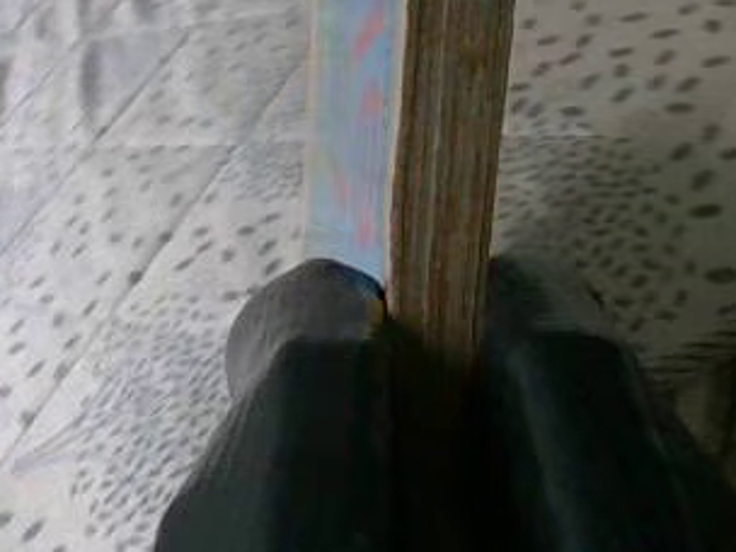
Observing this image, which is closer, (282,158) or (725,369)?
(725,369)

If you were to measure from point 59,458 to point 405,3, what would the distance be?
299mm

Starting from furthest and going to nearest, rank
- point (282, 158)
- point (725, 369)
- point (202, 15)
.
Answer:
point (202, 15)
point (282, 158)
point (725, 369)

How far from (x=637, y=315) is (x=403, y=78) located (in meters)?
0.212

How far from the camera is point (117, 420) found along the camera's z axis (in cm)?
34.1

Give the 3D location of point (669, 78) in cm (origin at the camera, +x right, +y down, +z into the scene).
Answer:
(10.3, -6.7, 33.6)

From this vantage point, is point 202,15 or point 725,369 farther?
point 202,15

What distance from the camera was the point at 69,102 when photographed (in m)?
0.541

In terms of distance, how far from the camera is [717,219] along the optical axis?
0.938 feet

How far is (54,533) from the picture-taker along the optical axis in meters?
0.318

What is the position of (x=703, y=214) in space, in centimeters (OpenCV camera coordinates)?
(9.8, -1.8, 28.9)

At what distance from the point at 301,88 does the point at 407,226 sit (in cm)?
37.0

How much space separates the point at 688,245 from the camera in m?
0.283

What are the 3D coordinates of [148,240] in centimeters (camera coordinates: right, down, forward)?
(-9.1, -1.5, 40.9)

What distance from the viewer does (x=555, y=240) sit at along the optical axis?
1.004ft

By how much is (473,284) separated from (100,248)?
0.364 meters

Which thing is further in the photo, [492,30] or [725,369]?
[725,369]

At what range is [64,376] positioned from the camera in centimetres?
37.1

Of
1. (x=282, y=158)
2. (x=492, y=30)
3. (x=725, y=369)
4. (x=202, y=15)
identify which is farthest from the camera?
(x=202, y=15)

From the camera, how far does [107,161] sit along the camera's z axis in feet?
1.554

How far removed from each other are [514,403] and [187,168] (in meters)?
0.378

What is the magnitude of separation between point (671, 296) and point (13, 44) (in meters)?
0.515

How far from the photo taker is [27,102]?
56.7cm
